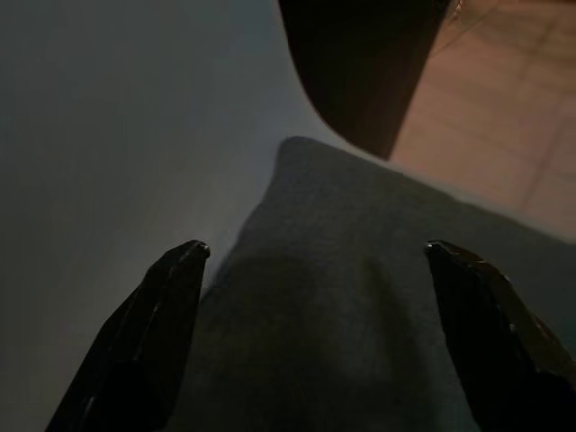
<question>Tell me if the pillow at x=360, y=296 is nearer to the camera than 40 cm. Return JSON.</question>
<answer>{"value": true}</answer>
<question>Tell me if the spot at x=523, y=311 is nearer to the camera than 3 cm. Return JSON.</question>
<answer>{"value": false}</answer>
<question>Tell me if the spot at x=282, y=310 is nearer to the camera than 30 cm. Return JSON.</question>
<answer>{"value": true}</answer>
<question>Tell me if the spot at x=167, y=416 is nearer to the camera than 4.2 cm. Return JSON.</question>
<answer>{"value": false}</answer>
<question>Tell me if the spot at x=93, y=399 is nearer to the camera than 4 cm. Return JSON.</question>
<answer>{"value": false}</answer>
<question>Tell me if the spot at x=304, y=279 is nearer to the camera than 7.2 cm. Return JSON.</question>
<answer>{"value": false}</answer>
